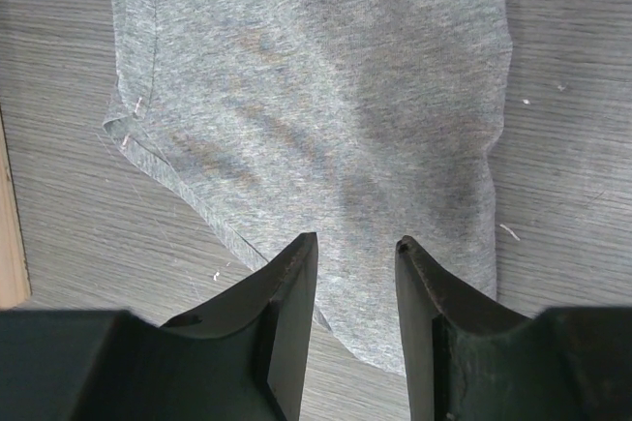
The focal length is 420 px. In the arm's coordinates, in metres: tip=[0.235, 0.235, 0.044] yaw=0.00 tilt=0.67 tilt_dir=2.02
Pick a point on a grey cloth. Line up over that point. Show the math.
Grey cloth: pixel (308, 104)
Going straight down, the gripper lands at: (380, 214)
Error right in the image: about -0.031 m
Error up in the image: about 0.047 m
Image right, in the arm's axes = (cos(yaw), sin(yaw)) = (cos(0.00), sin(0.00)) = (1.000, 0.000)
Image up, in the arm's axes = (-sin(yaw), cos(yaw)) = (0.000, 1.000)
Move = error right * image right + error up * image up = -0.031 * (1.000, 0.000) + 0.047 * (0.000, 1.000) = (-0.031, 0.047) m
Target = tip + move = (0.235, 0.235) + (-0.031, 0.047) = (0.204, 0.282) m
Length of the move = sqrt((-0.031)^2 + 0.047^2) = 0.056 m
Already lined up (within 0.02 m)? 0.056 >= 0.02, so no
